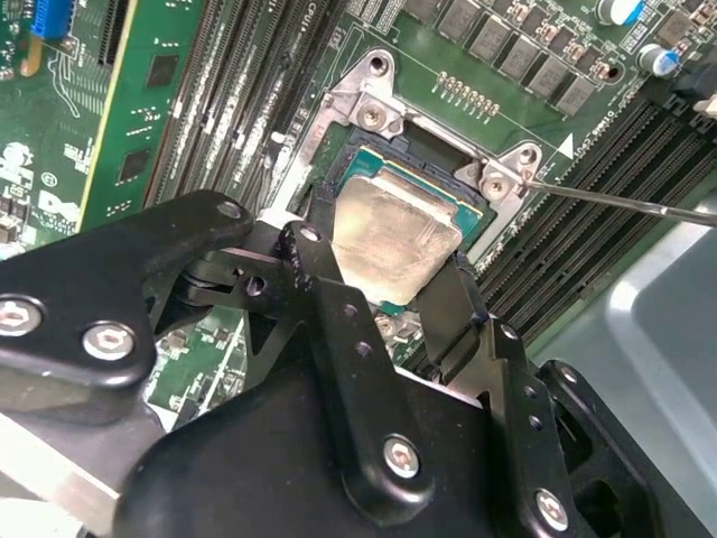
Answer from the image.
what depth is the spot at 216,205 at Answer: 10.4 centimetres
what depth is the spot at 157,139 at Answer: 13.6 centimetres
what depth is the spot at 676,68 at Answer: 12.2 centimetres
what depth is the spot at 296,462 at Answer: 6.1 centimetres
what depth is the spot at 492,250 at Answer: 16.4 centimetres
